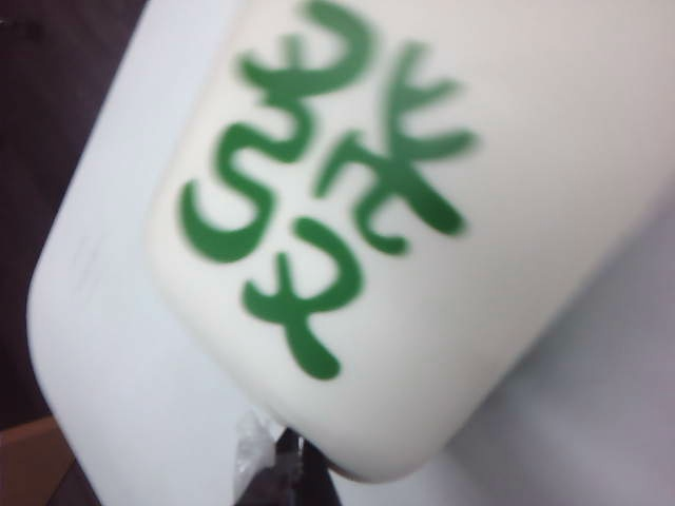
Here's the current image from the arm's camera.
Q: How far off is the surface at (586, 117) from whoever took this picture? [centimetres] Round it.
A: About 9 centimetres
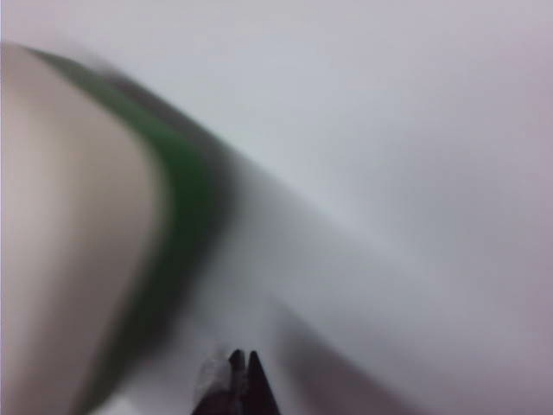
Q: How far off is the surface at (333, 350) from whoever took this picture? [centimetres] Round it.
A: About 12 centimetres
